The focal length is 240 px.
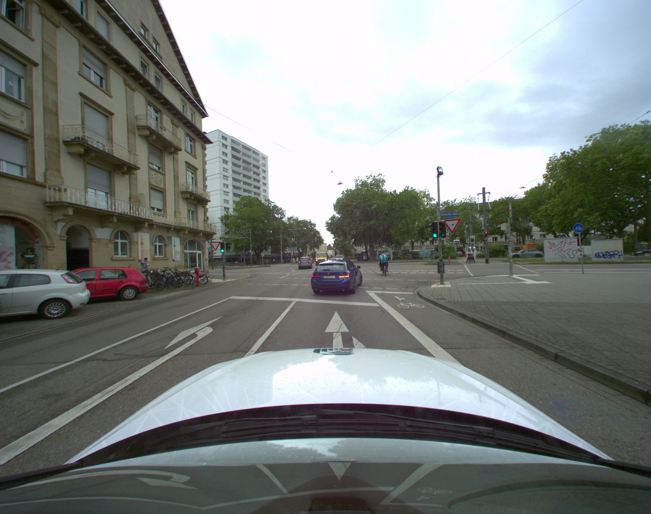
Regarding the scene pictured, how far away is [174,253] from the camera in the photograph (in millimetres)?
22227

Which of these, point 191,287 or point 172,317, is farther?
point 191,287

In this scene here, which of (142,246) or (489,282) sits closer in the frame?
(489,282)

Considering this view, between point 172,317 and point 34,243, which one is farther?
point 34,243

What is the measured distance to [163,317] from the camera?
7.25m

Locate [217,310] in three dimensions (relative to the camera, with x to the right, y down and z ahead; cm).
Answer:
(-356, 173, 773)

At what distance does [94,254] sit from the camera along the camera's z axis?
48.4 ft

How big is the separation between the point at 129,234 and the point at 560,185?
74.8 m

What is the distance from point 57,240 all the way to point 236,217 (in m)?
65.9

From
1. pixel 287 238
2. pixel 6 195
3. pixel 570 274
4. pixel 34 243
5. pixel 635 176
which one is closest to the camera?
pixel 6 195

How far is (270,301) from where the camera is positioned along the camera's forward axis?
897 centimetres

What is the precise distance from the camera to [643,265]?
55.4 feet

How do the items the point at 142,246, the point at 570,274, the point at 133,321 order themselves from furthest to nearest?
the point at 142,246 → the point at 570,274 → the point at 133,321

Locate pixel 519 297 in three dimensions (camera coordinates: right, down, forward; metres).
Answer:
(5.60, 1.22, 7.22)

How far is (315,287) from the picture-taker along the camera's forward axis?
32.3ft

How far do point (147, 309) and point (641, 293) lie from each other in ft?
50.4

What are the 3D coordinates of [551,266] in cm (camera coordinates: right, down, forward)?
(1717, 85, 1886)

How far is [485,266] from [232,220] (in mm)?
69150

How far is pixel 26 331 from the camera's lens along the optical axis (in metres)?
6.32

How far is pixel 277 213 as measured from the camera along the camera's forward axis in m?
77.6

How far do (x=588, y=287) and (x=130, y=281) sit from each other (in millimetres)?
17471

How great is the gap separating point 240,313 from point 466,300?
6.68 meters

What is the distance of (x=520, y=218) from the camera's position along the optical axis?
70.5 metres
